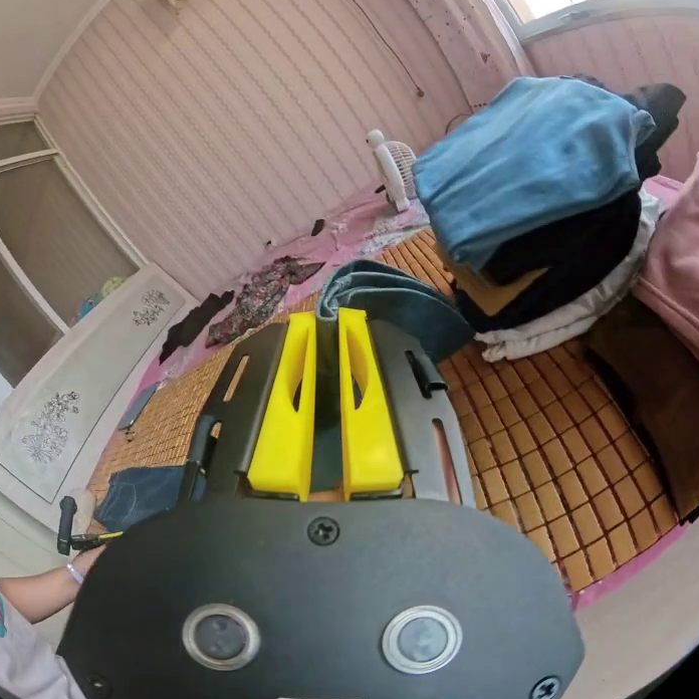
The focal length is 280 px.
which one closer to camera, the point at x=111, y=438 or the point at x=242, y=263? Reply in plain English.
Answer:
Weighing the point at x=111, y=438 against the point at x=242, y=263 for camera distance, the nearer is the point at x=111, y=438.
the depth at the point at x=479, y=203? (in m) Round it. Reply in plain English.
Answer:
In this image, the depth of the point at x=479, y=203 is roughly 0.2m.
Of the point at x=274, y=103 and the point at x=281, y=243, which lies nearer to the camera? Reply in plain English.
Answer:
In this photo, of the point at x=274, y=103 and the point at x=281, y=243, the one closer to the camera is the point at x=274, y=103.
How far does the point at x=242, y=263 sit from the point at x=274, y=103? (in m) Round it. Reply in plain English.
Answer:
The direct distance between the point at x=274, y=103 and the point at x=242, y=263 works out to 1.1m.
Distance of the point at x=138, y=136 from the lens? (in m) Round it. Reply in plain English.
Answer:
The point at x=138, y=136 is at a depth of 1.2m.
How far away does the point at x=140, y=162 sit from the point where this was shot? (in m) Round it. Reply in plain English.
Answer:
The depth of the point at x=140, y=162 is 1.3m.
